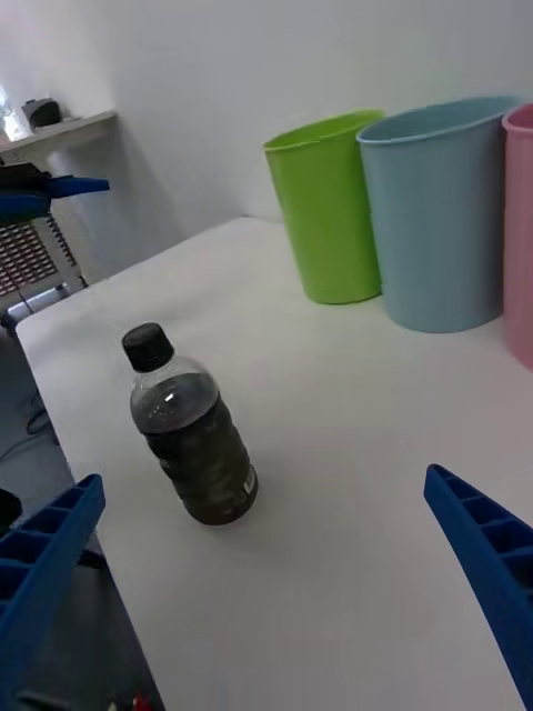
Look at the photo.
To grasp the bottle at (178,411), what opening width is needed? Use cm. 6.2
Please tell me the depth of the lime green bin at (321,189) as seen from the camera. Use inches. 21.0
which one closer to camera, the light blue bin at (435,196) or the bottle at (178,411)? bottle
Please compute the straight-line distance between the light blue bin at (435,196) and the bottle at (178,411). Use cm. 32.0
